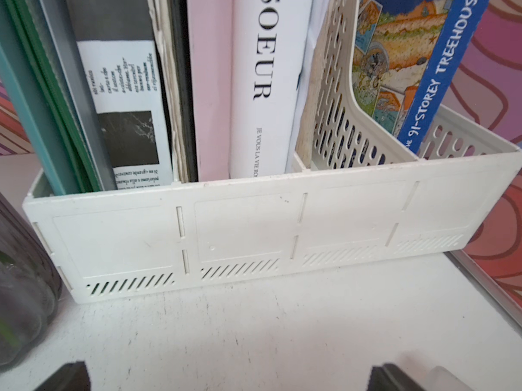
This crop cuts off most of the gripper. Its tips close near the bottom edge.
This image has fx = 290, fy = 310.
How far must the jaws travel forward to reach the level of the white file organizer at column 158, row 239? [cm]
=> Roughly 10.2 centimetres
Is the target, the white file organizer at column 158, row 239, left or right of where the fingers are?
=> Left
